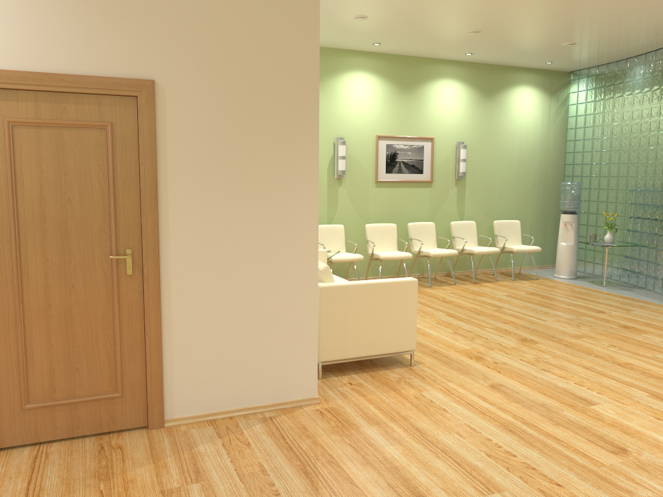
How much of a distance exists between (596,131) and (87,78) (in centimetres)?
829

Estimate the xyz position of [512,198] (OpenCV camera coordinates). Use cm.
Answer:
(301, -83, 956)

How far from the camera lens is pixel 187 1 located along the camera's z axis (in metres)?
3.36

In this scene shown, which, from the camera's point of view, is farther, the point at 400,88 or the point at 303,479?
the point at 400,88

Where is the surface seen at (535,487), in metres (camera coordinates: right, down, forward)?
(1.04, 1.23, 2.94)

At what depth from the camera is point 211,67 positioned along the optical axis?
136 inches

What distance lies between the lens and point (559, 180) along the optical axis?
990 cm

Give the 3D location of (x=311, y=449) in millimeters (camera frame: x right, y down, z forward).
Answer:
(-115, 1167, 3333)

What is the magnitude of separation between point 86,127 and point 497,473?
117 inches

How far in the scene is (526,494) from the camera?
2.88 meters

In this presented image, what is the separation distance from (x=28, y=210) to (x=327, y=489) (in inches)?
87.1

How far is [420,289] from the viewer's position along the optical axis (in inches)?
317

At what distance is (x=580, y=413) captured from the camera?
388 centimetres

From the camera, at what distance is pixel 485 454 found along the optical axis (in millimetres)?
3291

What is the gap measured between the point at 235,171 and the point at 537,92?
7.44 meters

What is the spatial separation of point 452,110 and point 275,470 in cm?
706

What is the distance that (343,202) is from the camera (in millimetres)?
8377

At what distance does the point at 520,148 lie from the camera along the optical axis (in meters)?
9.50

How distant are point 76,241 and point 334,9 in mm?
4110

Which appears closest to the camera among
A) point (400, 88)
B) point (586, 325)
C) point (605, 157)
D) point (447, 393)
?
point (447, 393)

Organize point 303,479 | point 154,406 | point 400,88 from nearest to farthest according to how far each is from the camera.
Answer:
point 303,479 → point 154,406 → point 400,88

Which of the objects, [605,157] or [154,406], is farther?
[605,157]

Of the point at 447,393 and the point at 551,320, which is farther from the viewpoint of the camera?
the point at 551,320
